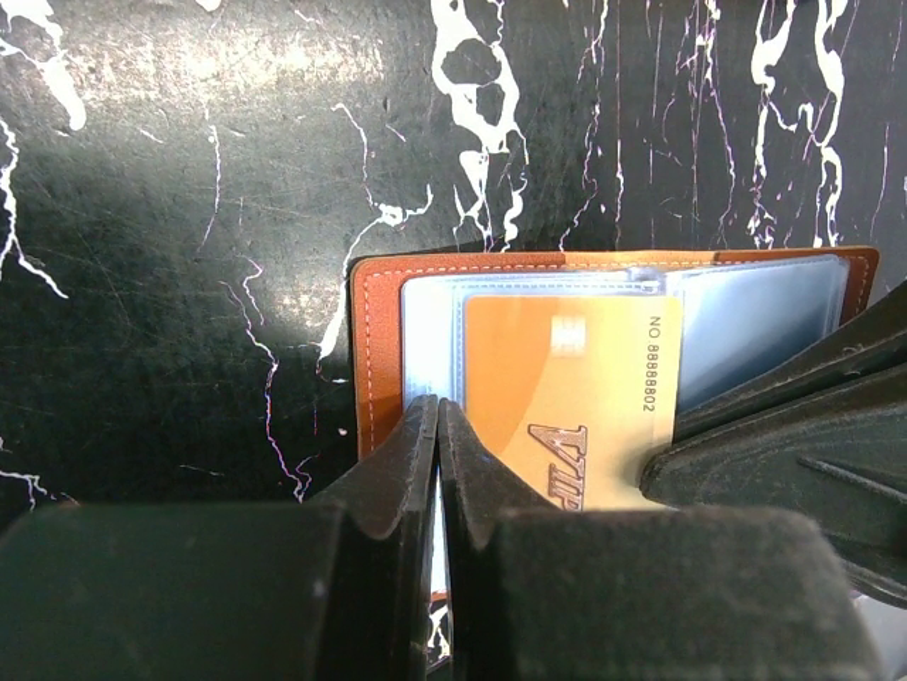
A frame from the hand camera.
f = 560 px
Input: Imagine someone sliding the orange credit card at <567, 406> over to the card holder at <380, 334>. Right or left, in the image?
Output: Left.
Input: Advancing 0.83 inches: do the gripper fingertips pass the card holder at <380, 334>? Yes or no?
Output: Yes.
